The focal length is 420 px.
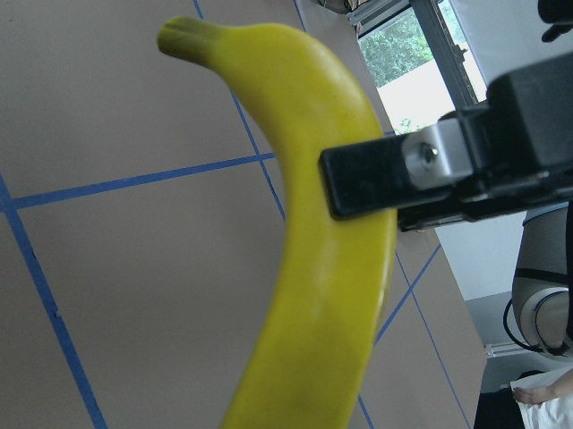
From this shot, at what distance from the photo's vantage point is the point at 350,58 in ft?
4.070

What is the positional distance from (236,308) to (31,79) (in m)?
0.341

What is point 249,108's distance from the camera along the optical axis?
0.155 meters

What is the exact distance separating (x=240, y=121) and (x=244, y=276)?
264 mm

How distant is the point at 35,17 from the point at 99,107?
0.357 feet

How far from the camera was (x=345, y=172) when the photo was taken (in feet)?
0.407

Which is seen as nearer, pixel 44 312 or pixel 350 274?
pixel 350 274

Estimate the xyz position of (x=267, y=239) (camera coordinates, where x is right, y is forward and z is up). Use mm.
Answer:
(-30, 635, -36)

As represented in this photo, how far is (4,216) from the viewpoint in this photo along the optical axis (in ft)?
1.155

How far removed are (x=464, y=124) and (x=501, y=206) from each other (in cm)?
4.0

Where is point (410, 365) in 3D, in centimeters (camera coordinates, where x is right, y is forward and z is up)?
(26.5, 88.9, -32.1)

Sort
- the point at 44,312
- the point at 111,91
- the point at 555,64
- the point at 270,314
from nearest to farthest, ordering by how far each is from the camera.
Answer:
the point at 555,64 → the point at 270,314 → the point at 44,312 → the point at 111,91

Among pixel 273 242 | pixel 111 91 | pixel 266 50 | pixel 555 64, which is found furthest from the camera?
pixel 273 242

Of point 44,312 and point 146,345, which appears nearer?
point 44,312

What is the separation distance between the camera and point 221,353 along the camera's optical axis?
1.616ft

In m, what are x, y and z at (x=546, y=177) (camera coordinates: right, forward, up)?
(0.069, 0.110, 0.010)

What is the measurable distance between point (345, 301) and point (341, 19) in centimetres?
133.9

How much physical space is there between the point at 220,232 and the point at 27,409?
292mm

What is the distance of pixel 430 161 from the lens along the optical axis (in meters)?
0.109

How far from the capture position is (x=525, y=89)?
0.338ft

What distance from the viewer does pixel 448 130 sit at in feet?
0.353

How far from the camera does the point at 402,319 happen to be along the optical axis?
0.933 meters

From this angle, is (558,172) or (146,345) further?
(146,345)
